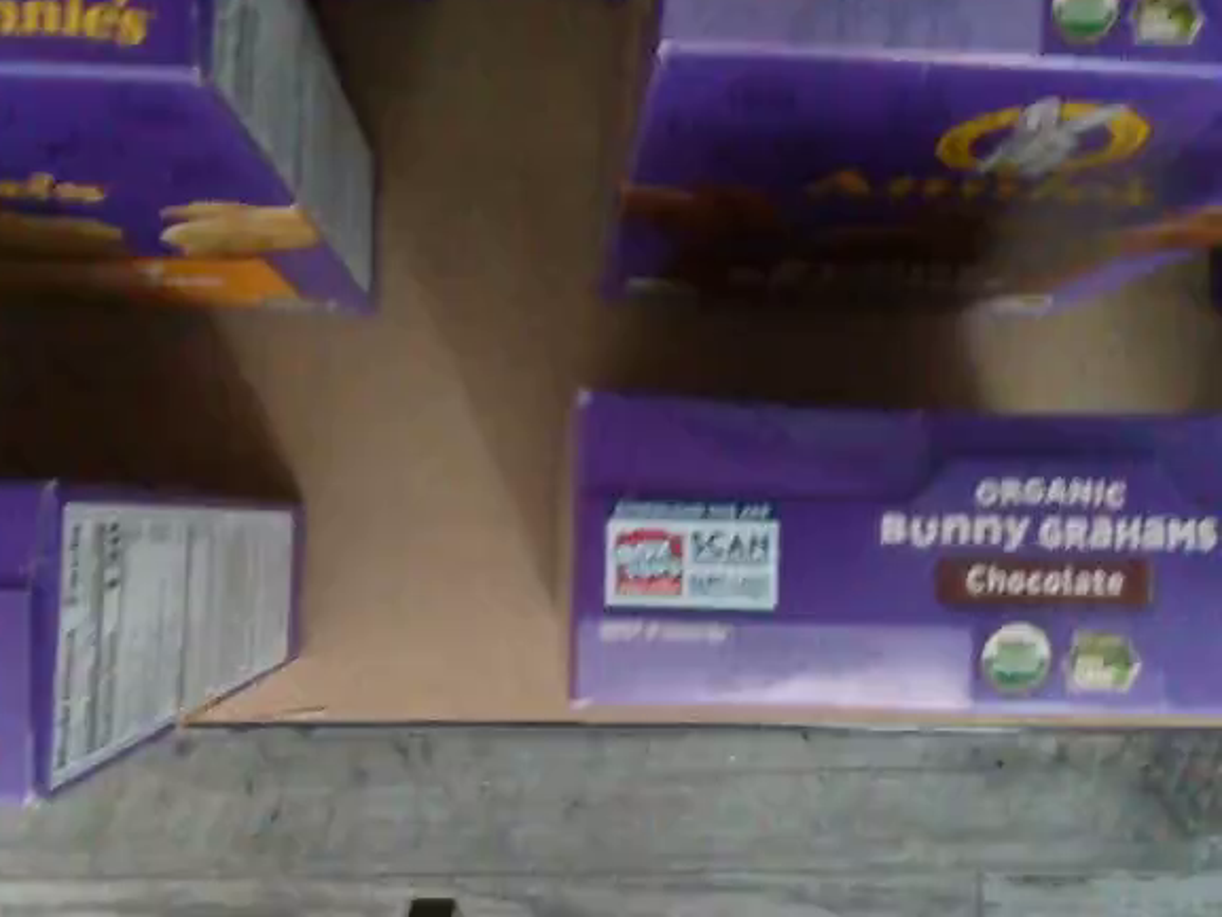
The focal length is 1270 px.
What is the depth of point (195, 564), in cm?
26.2
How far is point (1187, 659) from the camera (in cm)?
18.4
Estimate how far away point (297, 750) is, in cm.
44.6
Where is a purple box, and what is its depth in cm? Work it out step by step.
Position in the image: (51, 621)
Edge pixels: (80, 779), (83, 491)
Apparent span = √((83 - 80)² + (779 - 491)²) = 288 px
True span ≈ 4.5 cm
Distance from the camera = focal length · true span / apparent span = 1270 · 4.5 / 288 = 19.8 cm
